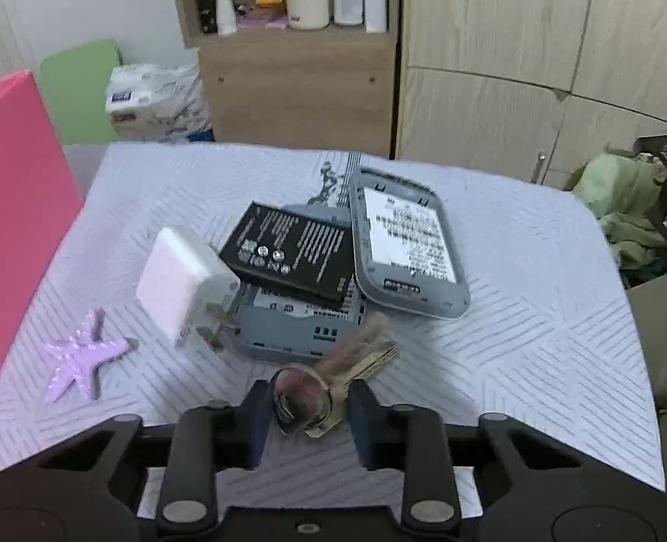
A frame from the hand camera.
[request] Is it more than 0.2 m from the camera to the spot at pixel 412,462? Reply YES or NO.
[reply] NO.
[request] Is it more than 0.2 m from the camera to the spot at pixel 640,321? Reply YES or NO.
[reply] YES.
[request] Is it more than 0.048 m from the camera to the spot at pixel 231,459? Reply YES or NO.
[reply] YES.
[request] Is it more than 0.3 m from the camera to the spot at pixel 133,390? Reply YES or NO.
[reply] NO.
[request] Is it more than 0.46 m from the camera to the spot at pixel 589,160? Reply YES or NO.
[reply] YES.
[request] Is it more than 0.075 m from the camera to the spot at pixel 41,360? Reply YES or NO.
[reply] YES.
